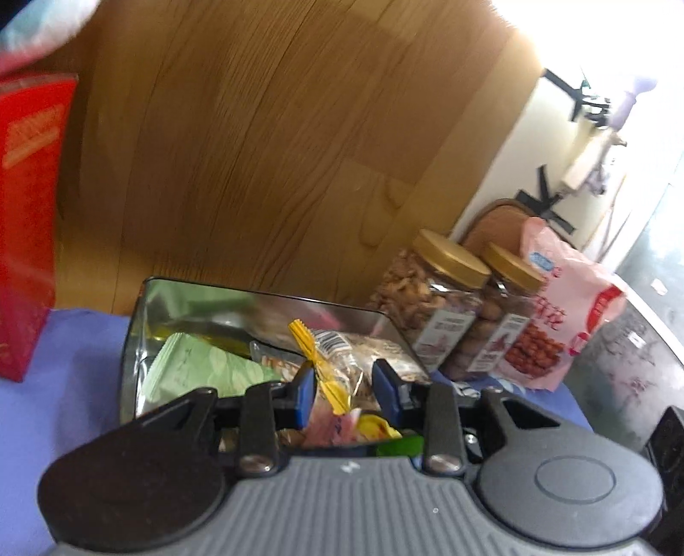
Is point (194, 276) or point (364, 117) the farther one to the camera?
point (194, 276)

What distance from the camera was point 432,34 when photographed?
19.8 cm

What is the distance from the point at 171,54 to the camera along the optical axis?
154 millimetres

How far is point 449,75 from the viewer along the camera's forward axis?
231 mm

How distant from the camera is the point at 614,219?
0.480 metres

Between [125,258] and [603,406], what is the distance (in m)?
0.815

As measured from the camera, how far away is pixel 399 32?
0.192 metres

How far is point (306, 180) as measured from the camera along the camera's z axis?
0.876 feet

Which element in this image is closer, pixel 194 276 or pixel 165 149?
pixel 165 149

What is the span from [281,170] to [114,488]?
255 mm

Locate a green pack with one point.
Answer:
(196, 368)

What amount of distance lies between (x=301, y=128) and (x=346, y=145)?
0.143 feet

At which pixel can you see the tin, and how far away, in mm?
(137,324), 148 mm

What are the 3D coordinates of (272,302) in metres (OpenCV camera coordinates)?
(-0.056, 0.006, 0.228)

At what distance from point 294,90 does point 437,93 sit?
0.130 metres

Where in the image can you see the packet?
(343,351)

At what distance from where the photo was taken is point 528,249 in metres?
0.385

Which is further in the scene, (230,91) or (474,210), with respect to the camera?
(474,210)

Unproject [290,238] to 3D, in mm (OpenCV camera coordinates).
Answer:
(-57, -53, 302)

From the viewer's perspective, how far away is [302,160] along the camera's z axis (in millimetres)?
252
